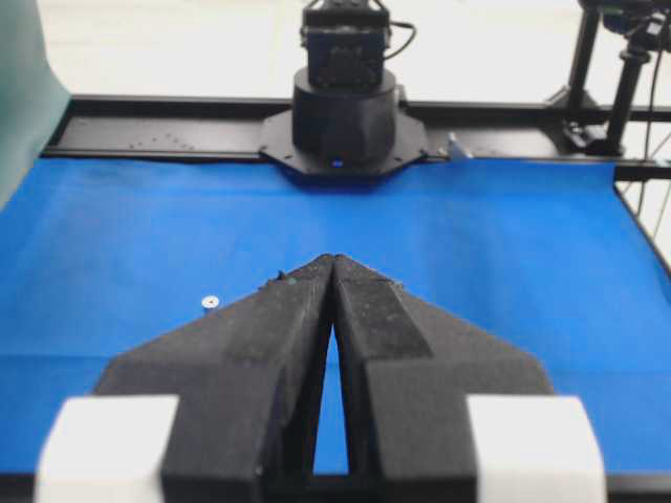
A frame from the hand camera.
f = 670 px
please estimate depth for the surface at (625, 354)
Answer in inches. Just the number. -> 20.0
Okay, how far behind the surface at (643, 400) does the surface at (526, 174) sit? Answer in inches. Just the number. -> 10.6
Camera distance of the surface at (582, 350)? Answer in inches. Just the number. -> 20.1
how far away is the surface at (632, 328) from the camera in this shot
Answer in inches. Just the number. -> 21.1
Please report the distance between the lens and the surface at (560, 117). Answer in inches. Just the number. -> 34.0
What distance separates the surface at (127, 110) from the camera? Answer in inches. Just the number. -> 34.6
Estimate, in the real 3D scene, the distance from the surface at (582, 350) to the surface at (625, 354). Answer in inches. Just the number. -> 1.3
